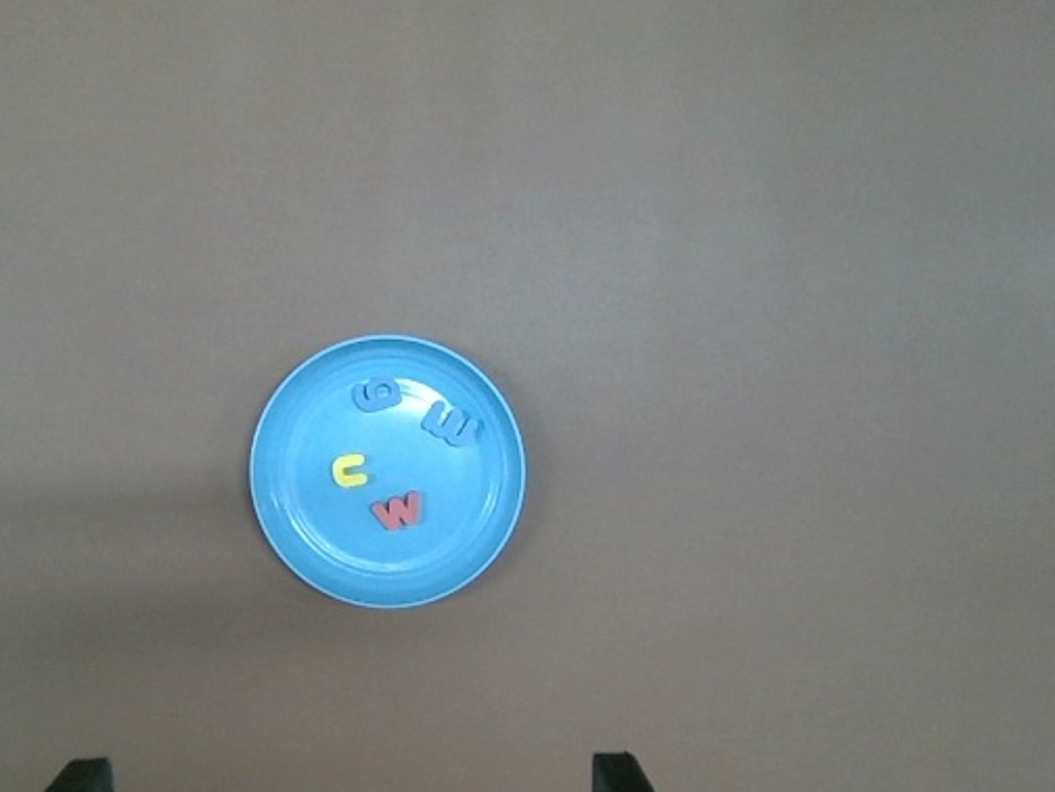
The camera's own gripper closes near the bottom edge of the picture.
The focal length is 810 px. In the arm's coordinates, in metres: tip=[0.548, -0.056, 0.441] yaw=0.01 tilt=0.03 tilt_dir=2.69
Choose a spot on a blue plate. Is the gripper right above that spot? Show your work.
Blue plate: pixel (388, 451)
Where the gripper would land: (402, 489)
Gap right in the picture ≈ -0.010 m
Gap up in the picture ≈ 0.028 m
Picture right, in the arm's axes = (cos(yaw), sin(yaw)) = (cos(0.01), sin(0.01)) = (1.000, 0.010)
Picture up, in the arm's axes = (-sin(yaw), cos(yaw)) = (-0.010, 1.000)
Move = gap right × picture right + gap up × picture up = -0.010 × (1.000, 0.010) + 0.028 × (-0.010, 1.000) = (-0.010, 0.028) m
Target = tip + move = (0.548, -0.056) + (-0.010, 0.028) = (0.538, -0.028) m
Distance to move = √((-0.010)² + 0.028²) = 0.030 m
Lined up (within 0.02 m)? 0.030 ≥ 0.02, so no
